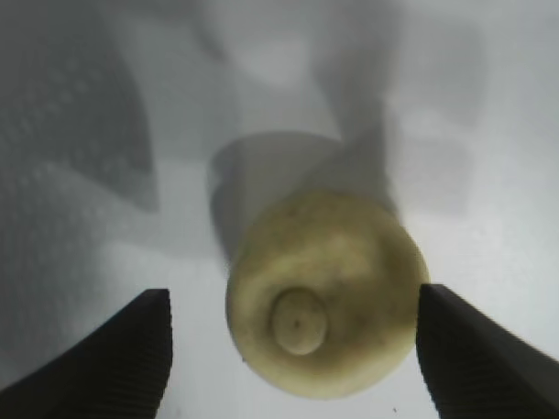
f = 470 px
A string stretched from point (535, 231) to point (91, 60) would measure 155 mm.
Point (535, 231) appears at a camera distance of 152 mm.
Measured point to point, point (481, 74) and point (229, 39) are 78 mm apart.
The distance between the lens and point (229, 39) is 148 mm.
